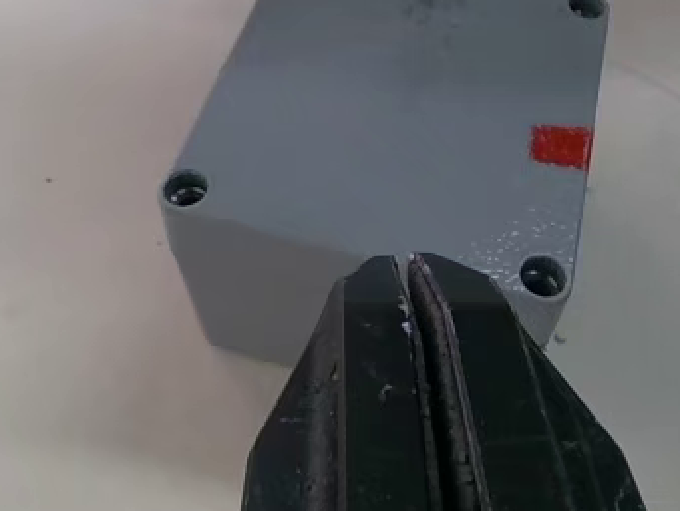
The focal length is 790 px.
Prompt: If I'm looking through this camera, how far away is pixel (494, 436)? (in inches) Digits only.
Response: 2.5

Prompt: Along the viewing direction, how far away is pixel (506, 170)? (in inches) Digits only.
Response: 5.3

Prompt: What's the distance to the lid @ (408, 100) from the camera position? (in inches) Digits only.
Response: 5.7

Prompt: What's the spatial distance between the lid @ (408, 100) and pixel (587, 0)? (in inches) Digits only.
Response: 2.0

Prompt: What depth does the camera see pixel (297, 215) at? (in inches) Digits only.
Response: 5.1

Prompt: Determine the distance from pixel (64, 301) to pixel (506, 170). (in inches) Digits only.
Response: 4.2

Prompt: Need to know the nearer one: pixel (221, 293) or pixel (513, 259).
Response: pixel (513, 259)

